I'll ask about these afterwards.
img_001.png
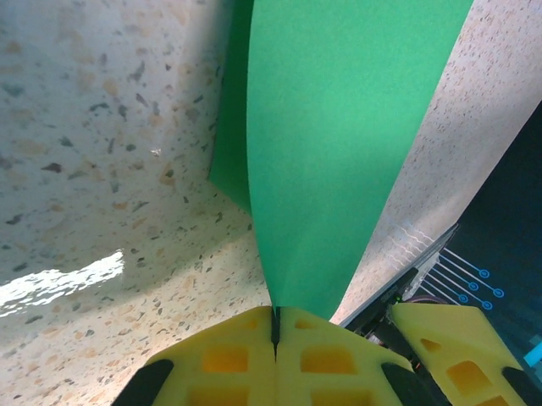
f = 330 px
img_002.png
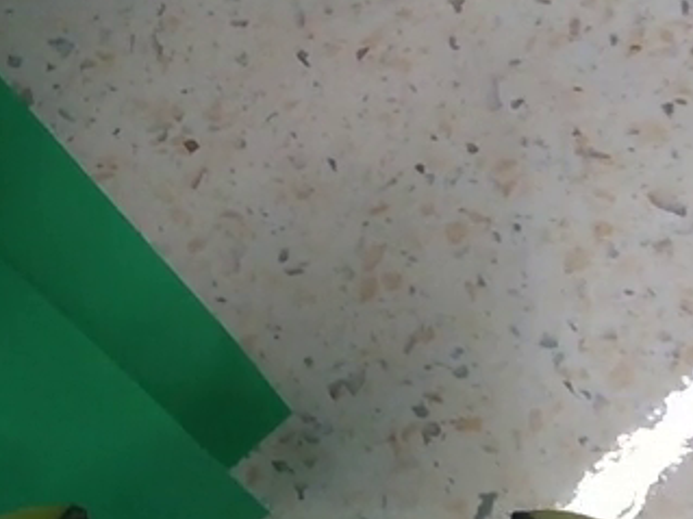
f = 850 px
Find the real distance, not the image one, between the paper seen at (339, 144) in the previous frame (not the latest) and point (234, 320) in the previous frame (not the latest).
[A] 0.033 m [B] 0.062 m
B

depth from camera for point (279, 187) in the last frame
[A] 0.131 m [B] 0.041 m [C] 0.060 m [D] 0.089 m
A

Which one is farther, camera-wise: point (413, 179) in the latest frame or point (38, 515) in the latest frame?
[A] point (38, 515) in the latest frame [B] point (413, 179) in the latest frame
B

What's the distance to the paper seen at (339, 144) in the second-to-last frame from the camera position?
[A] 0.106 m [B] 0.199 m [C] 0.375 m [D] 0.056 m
A

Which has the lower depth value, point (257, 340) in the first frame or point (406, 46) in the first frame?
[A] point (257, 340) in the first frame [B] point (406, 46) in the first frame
A

